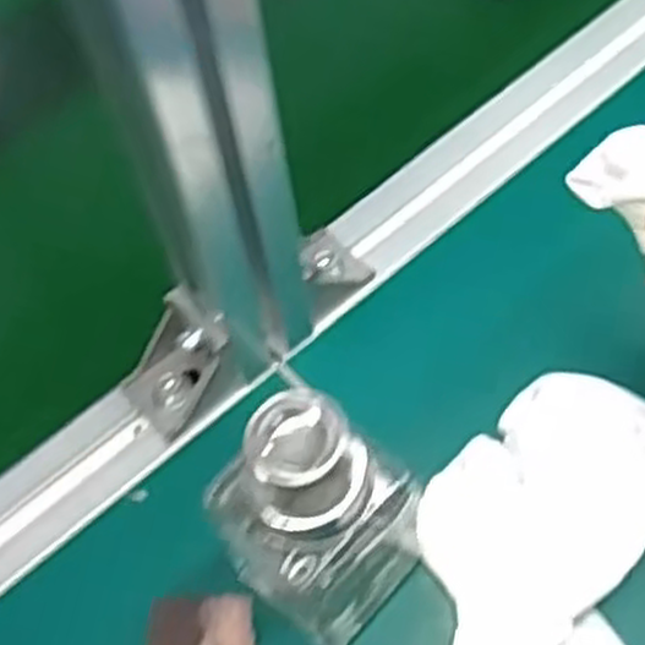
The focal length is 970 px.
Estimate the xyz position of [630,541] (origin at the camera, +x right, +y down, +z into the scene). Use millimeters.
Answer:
(108, 76, 340)

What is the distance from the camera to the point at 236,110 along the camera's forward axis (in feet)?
0.971

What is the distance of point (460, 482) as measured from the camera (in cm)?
36.8

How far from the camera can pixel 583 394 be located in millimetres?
367

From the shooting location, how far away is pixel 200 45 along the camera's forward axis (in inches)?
10.61

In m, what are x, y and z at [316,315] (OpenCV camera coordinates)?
(-0.002, -0.003, 0.425)

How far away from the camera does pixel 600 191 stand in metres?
0.346

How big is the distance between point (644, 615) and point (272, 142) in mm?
239

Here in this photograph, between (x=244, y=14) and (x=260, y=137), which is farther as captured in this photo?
(x=260, y=137)

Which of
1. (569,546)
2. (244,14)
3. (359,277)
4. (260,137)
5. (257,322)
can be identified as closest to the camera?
(244,14)

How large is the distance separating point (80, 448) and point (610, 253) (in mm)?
244

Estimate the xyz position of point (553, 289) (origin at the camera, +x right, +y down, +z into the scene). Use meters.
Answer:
(0.104, -0.015, 0.434)

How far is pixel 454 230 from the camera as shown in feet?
1.456

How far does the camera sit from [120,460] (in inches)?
15.89

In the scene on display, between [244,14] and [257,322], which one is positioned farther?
[257,322]

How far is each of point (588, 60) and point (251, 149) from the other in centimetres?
25.5

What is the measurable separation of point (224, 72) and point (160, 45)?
25mm

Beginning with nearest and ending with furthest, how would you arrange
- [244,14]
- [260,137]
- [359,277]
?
[244,14] → [260,137] → [359,277]

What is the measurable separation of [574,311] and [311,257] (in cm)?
12.0

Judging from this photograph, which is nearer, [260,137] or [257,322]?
[260,137]

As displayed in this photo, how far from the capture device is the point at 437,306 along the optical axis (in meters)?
0.438

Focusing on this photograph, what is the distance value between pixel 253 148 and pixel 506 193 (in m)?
0.173

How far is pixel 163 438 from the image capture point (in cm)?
40.6
